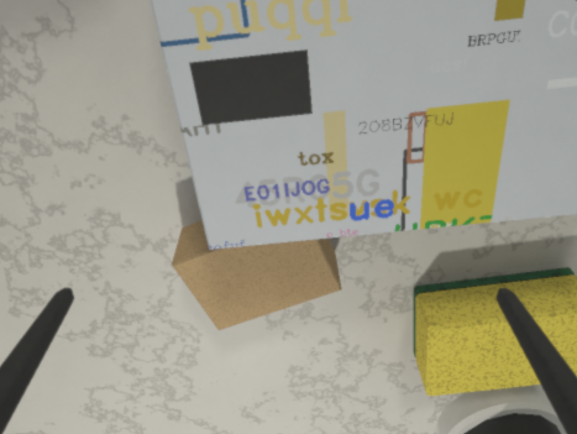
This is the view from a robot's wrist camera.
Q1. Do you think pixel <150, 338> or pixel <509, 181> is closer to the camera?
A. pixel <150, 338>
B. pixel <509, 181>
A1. B.

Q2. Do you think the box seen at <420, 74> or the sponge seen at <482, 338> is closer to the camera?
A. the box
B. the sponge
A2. A.

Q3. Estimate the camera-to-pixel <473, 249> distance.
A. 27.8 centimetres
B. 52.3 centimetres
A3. A.

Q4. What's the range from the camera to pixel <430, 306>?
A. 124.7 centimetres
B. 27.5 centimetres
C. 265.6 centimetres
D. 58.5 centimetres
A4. B.

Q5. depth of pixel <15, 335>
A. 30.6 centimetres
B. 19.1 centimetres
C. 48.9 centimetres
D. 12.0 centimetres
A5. A.

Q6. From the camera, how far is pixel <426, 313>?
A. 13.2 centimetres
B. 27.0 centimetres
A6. B.

